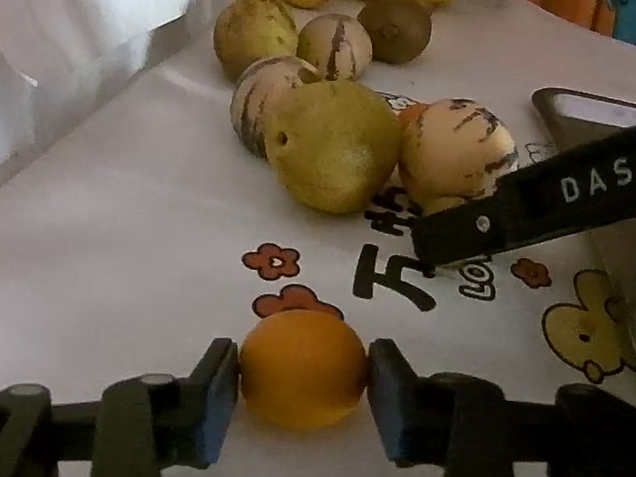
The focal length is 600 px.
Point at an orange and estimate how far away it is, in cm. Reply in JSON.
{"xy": [303, 369], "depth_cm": 13.9}
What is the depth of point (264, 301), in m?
0.205
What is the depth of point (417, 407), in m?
0.102
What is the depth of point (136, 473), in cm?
7.1
